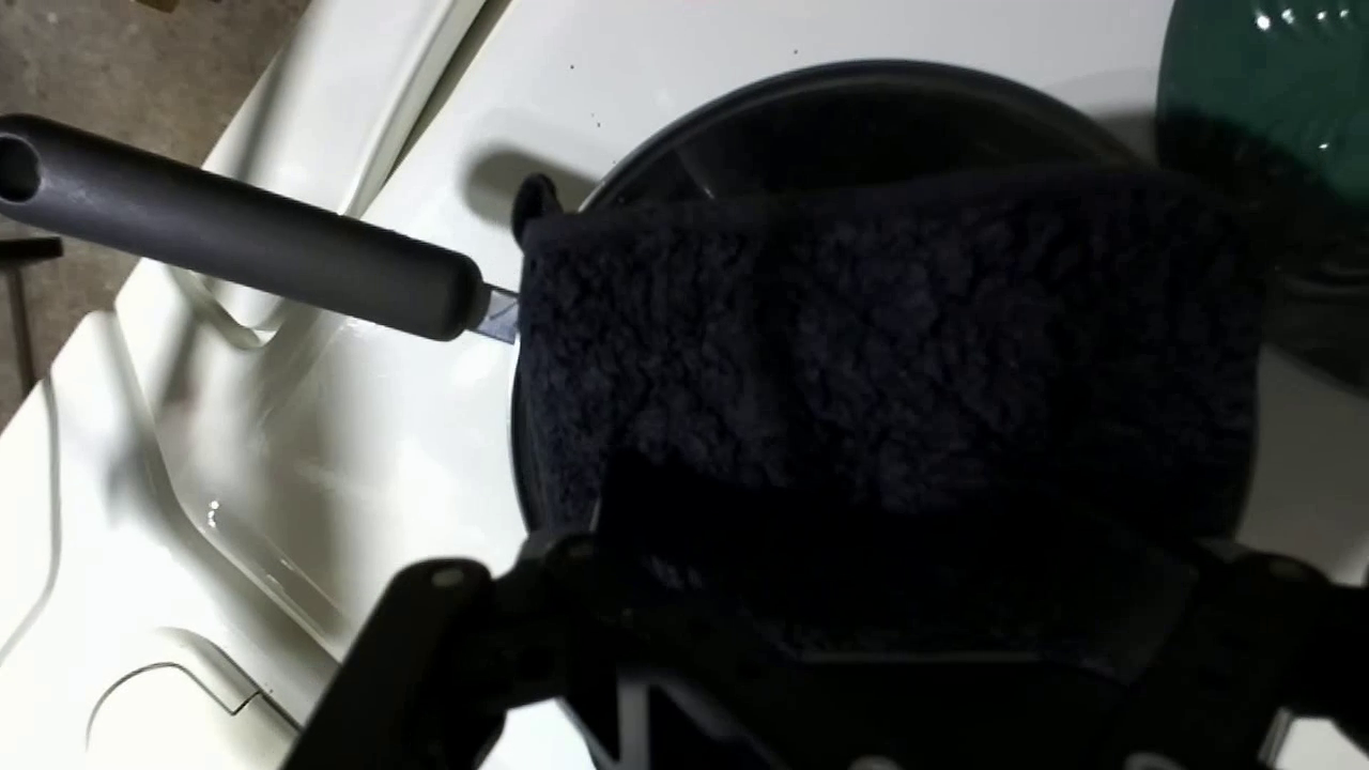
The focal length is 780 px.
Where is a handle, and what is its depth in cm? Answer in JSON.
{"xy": [97, 190], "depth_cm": 20.6}
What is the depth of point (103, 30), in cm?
130.5
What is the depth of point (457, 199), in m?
0.346
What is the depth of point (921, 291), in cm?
13.0
